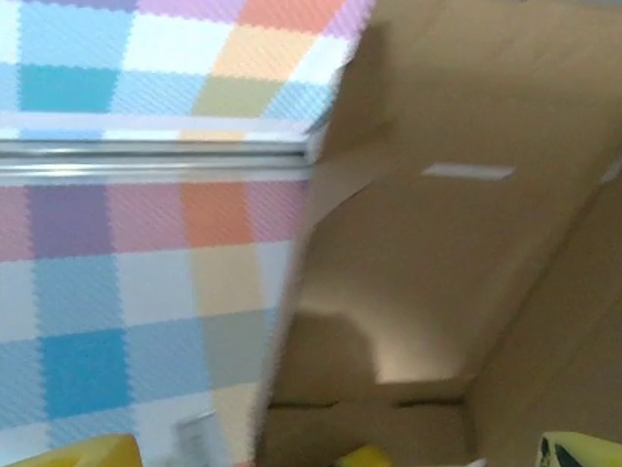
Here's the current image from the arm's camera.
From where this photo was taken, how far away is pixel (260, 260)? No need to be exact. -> About 0.78 m.
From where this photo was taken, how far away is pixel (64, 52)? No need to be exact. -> About 0.54 m.
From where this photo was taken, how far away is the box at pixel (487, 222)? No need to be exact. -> About 0.28 m.
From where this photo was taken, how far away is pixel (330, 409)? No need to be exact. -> About 0.35 m.
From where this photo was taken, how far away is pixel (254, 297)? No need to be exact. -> About 0.76 m.
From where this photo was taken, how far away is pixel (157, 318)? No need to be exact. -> About 0.70 m.
